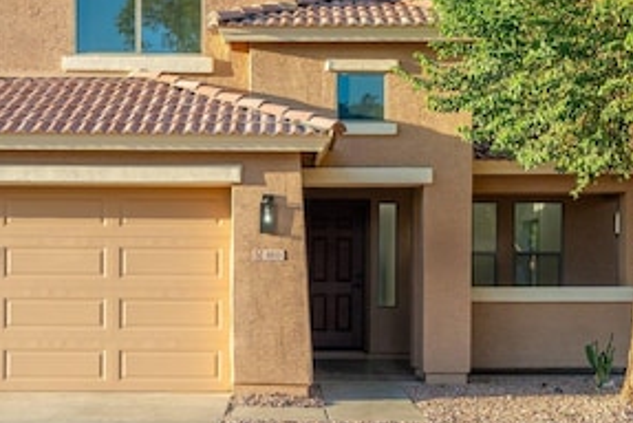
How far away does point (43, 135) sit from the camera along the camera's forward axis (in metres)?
10.8

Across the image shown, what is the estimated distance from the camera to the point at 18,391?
11.5m

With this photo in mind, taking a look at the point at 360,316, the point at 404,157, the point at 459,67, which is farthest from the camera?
the point at 360,316

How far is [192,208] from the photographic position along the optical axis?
1177 cm

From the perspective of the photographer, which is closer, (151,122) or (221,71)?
(151,122)

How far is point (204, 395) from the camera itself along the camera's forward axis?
11.5 m

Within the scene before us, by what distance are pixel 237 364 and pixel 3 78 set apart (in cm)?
523

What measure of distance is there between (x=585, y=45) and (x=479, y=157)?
157 inches

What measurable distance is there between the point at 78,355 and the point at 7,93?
11.5 ft

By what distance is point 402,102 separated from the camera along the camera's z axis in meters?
12.7

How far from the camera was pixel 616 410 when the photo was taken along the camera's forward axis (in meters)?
10.6

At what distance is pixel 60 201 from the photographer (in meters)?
11.6

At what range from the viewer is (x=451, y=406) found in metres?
11.1

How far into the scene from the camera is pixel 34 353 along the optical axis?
1153cm

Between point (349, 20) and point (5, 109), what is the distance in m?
4.43

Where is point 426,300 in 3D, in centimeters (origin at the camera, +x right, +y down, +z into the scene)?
(138, 113, 1284)

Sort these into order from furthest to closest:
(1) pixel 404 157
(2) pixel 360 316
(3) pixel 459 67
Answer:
(2) pixel 360 316
(1) pixel 404 157
(3) pixel 459 67

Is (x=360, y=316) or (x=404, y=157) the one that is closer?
(x=404, y=157)

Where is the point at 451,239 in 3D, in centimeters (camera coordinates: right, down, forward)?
(169, 34, 1280)

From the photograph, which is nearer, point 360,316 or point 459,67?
point 459,67

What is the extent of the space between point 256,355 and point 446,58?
14.7 feet

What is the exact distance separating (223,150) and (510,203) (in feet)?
19.7

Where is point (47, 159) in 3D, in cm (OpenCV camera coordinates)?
(-312, -60, 1110)
